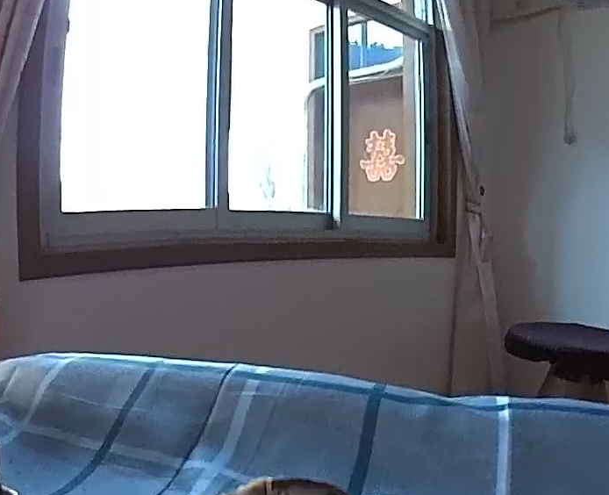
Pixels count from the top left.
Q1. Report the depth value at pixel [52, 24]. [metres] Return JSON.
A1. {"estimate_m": 1.174}

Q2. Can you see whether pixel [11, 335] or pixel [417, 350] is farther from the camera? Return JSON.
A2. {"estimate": "pixel [417, 350]"}

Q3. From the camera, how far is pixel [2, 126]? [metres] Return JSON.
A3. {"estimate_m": 1.016}

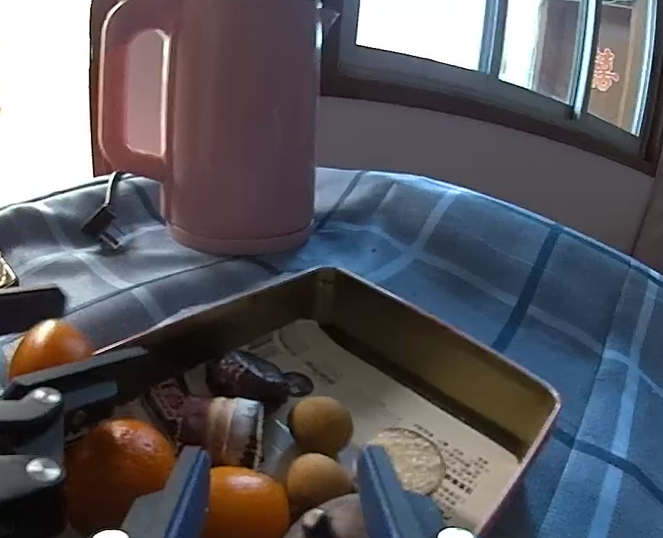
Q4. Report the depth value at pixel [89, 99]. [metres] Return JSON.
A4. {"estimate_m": 0.886}

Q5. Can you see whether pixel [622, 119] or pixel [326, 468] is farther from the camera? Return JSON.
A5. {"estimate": "pixel [622, 119]"}

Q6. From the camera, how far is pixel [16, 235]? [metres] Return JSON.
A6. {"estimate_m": 0.316}

